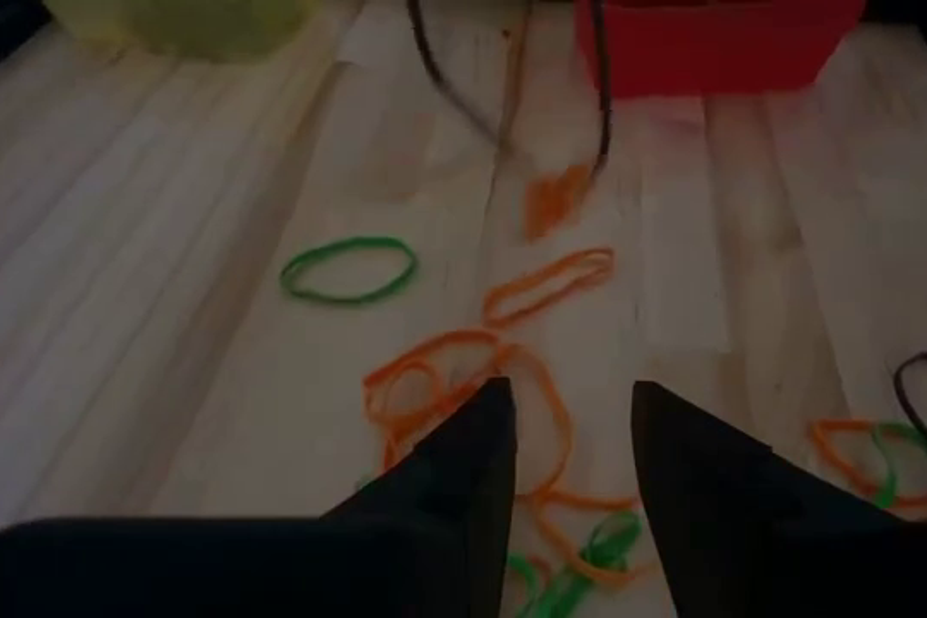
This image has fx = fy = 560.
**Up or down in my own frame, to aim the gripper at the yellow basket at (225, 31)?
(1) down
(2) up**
(2) up

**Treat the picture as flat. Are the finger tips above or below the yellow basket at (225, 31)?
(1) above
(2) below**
(2) below

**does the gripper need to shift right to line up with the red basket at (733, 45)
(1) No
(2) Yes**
(2) Yes

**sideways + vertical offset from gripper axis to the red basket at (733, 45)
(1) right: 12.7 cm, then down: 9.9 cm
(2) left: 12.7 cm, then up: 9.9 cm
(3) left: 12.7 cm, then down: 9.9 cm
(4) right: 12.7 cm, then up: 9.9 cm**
(4) right: 12.7 cm, then up: 9.9 cm

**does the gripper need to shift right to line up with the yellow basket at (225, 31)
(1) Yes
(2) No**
(2) No

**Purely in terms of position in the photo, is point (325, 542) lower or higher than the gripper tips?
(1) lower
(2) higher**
(1) lower

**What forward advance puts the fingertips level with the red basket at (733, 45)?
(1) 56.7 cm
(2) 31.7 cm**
(2) 31.7 cm

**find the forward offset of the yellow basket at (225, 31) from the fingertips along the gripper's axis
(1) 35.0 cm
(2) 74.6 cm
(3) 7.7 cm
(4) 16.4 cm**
(1) 35.0 cm

